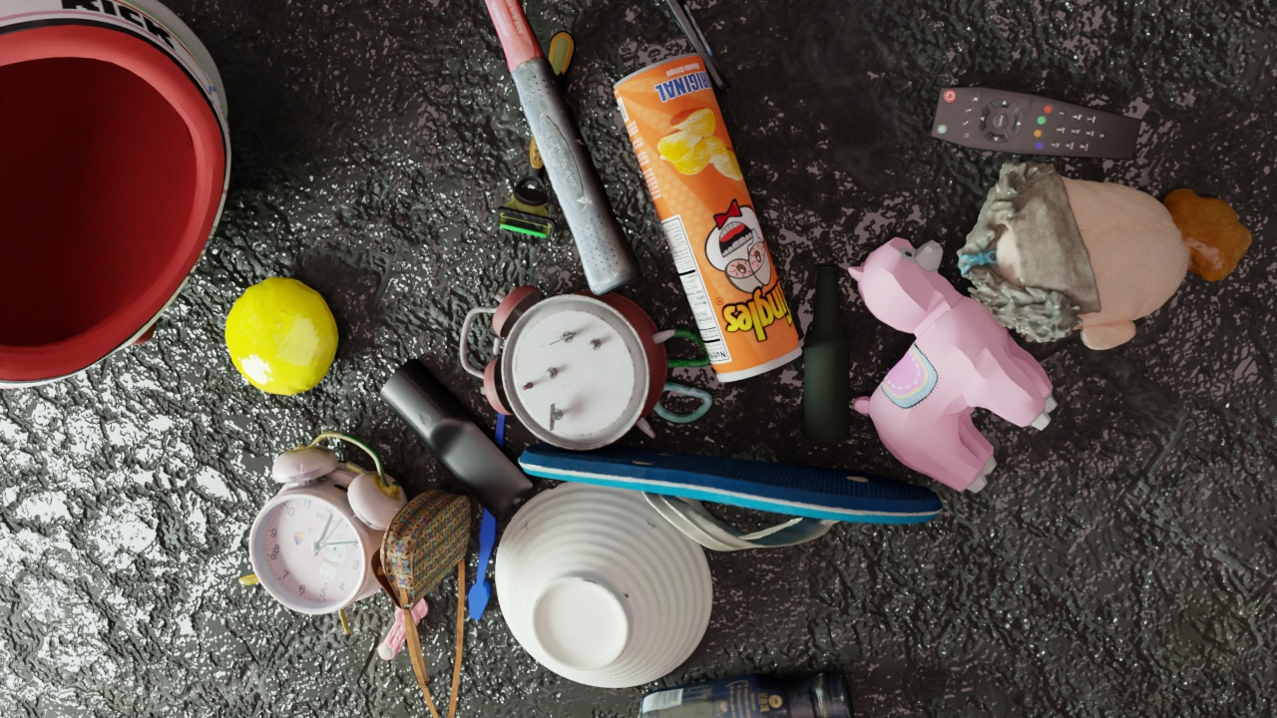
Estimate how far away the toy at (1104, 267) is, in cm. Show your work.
Edges: (972, 227), (1228, 273)
Actual size across the view ≈ 16.3 cm
Size in the image = √((1228 - 972)² + (273 - 227)²) = 260 px
Focal length ≈ 920 px
Depth = focal length × actual size / size in the image = 920 × 16.3 / 260 = 57.7 cm
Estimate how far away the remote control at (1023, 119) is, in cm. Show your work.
Edges: (934, 112), (1136, 142)
Actual size across the view ≈ 13.2 cm
Size in the image = √((1136 - 934)² + (142 - 112)²) = 204 px
Depth = focal length × actual size / size in the image = 920 × 13.2 / 204 = 59.5 cm
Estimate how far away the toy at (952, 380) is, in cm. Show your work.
Edges: (886, 242), (1042, 429)
Actual size across the view ≈ 16.2 cm
Size in the image = √((1042 - 886)² + (429 - 242)²) = 244 px
Depth = focal length × actual size / size in the image = 920 × 16.2 / 244 = 61.1 cm
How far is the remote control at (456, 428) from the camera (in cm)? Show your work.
Edges: (394, 372), (515, 505)
Actual size across the view ≈ 14.0 cm
Size in the image = √((515 - 394)² + (505 - 372)²) = 180 px
Depth = focal length × actual size / size in the image = 920 × 14.0 / 180 = 71.6 cm
